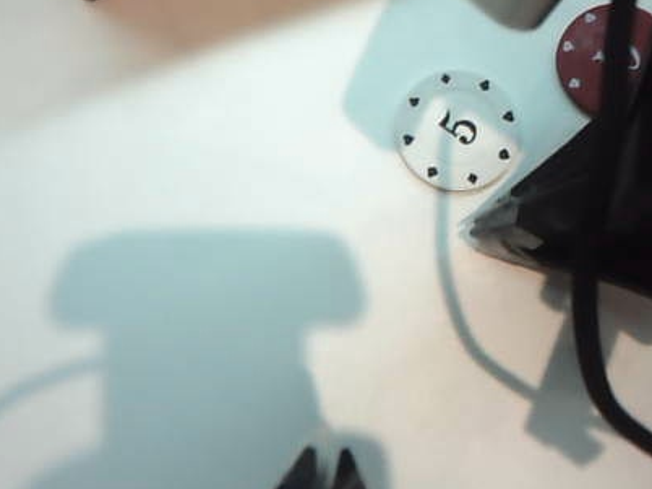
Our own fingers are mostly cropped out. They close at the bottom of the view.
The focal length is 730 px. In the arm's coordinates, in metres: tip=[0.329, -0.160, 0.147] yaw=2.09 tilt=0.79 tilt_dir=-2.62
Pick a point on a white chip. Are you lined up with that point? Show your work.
White chip: pixel (458, 121)
Where the gripper would land if lowered straight down: (361, 436)
Offset right in the image ≈ 0.027 m
Offset up in the image ≈ 0.094 m
Image right, in the arm's axes = (cos(yaw), sin(yaw)) = (cos(2.09), sin(2.09)) = (-0.496, 0.868)
Image up, in the arm's axes = (-sin(yaw), cos(yaw)) = (-0.868, -0.496)
Move = offset right × image right + offset up × image up = 0.027 × (-0.496, 0.868) + 0.094 × (-0.868, -0.496) = (-0.095, -0.023) m
Goal = tip + move = (0.329, -0.160) + (-0.095, -0.023) = (0.234, -0.183) m
Distance to move = √((-0.095)² + (-0.023)²) = 0.098 m
Lined up (within 0.02 m)? 0.098 ≥ 0.02, so no
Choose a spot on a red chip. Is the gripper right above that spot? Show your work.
Red chip: pixel (581, 47)
Where the gripper would land if lowered straight down: (361, 436)
Offset right in the image ≈ 0.067 m
Offset up in the image ≈ 0.119 m
Image right, in the arm's axes = (cos(yaw), sin(yaw)) = (cos(2.09), sin(2.09)) = (-0.496, 0.868)
Image up, in the arm's axes = (-sin(yaw), cos(yaw)) = (-0.868, -0.496)
Move = offset right × image right + offset up × image up = 0.067 × (-0.496, 0.868) + 0.119 × (-0.868, -0.496) = (-0.137, -0.001) m
Goal = tip + move = (0.329, -0.160) + (-0.137, -0.001) = (0.192, -0.161) m
Distance to move = √((-0.137)² + (-0.001)²) = 0.137 m
Lined up (within 0.02 m)? 0.137 ≥ 0.02, so no
